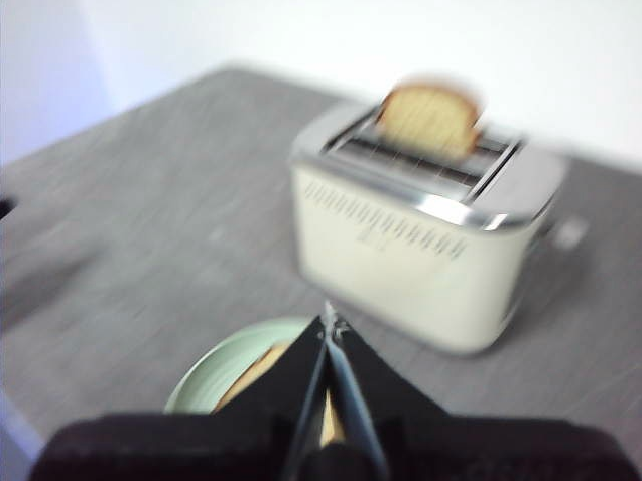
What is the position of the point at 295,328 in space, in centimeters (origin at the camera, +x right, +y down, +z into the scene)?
(-2.6, 9.3, 47.8)

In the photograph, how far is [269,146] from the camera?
2.691ft

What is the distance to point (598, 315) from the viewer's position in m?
0.502

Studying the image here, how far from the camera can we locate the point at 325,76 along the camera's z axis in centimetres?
97.9

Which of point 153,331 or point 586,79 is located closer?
point 153,331

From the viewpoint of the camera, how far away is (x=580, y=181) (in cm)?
68.9

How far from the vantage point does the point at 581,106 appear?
0.713 meters

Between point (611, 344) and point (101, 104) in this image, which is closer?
point (611, 344)

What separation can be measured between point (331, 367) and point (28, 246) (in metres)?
0.662

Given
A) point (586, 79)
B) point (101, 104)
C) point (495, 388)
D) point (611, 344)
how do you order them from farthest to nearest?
1. point (101, 104)
2. point (586, 79)
3. point (611, 344)
4. point (495, 388)

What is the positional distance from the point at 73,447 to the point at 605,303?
1.907 feet

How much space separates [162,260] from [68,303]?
118mm

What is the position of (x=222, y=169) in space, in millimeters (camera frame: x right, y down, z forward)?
(-166, -120, 769)

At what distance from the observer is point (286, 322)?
1.693ft

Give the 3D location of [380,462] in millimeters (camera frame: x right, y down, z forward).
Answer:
(9, 35, 72)

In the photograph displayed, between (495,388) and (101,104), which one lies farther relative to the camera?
(101,104)

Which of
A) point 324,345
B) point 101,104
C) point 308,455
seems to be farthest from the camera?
point 101,104

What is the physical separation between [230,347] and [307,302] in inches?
4.23

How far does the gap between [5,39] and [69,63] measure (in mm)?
172

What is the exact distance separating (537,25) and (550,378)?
20.87 inches

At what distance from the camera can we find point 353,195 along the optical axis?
41.6 cm

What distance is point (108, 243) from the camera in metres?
0.635

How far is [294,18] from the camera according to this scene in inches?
37.07
